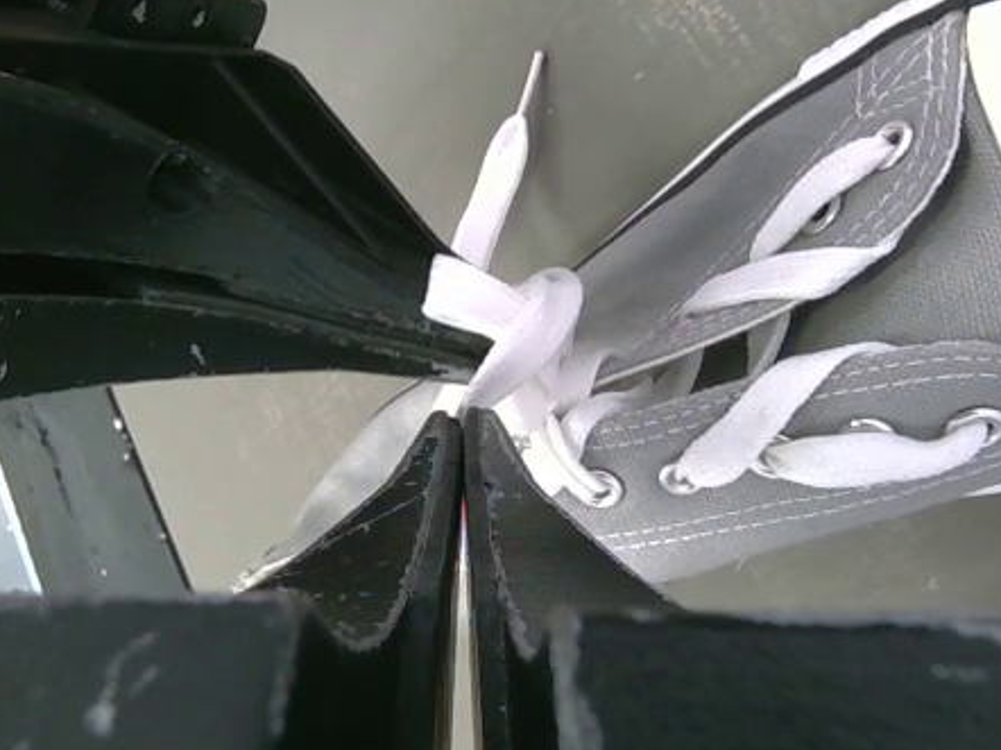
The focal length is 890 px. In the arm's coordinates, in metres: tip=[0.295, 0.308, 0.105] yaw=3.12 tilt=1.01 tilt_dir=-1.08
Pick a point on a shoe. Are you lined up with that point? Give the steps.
Shoe: at (922, 288)
Where the gripper would land, going straight down: (691, 380)
Offset right in the image ≈ 0.063 m
Offset up in the image ≈ 0.023 m
Image right, in the arm's axes = (cos(yaw), sin(yaw)) = (cos(3.12), sin(3.12)) = (-1.000, 0.022)
Image up, in the arm's axes = (-sin(yaw), cos(yaw)) = (-0.022, -1.000)
Move = offset right * image right + offset up * image up = 0.063 * (-1.000, 0.022) + 0.023 * (-0.022, -1.000) = (-0.064, -0.022) m
New position = tip + move = (0.295, 0.308) + (-0.064, -0.022) = (0.231, 0.286) m
Distance to move = sqrt((-0.064)^2 + (-0.022)^2) = 0.068 m
Lined up (within 0.02 m)? 0.068 >= 0.02, so no
